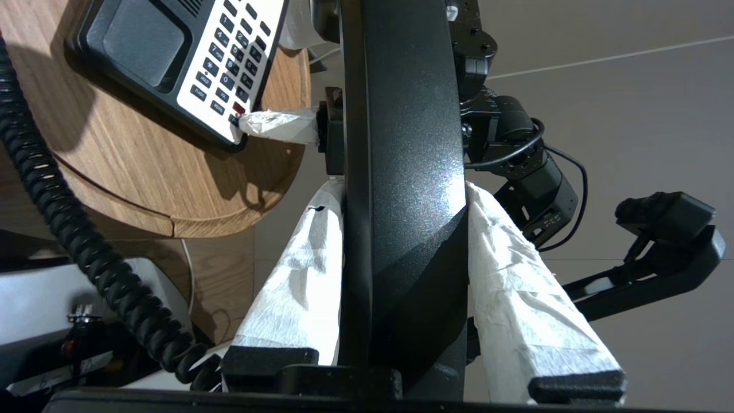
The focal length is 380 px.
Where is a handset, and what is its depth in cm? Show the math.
Location: (401, 115)
Opposite edges: (346, 200), (465, 200)
Span in pixels = 465 - 346 = 119 px
True span ≈ 3.1 cm
Depth = focal length × true span / span in pixels = 380 × 3.1 / 119 = 9.9 cm
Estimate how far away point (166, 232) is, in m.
0.315
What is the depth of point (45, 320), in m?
0.508
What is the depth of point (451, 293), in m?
0.096
